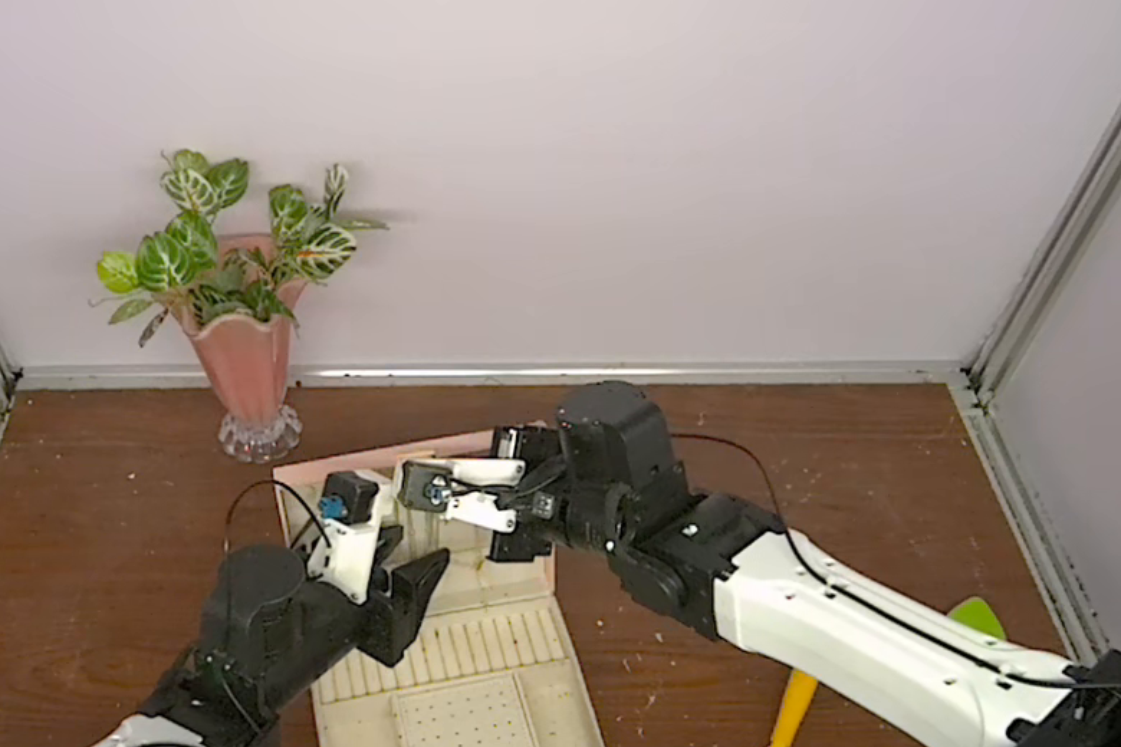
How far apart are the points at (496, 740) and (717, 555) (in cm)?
32.5
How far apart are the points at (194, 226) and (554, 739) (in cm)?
56.7
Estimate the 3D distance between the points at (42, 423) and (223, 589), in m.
0.657
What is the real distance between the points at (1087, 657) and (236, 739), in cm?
85.5
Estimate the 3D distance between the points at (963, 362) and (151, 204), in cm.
96.7
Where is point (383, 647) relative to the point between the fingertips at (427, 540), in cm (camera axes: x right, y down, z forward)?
-3.3, 7.4, -7.1
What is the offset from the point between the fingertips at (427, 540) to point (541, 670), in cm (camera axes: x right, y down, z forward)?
9.9, 11.8, 6.7
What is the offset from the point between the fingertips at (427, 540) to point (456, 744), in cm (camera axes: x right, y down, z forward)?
2.4, 17.0, 2.0
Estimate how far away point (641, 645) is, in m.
1.002
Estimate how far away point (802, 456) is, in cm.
116.6
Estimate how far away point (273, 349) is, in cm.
103.9
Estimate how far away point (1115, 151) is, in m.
1.005
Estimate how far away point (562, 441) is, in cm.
67.1
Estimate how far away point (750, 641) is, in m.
0.605
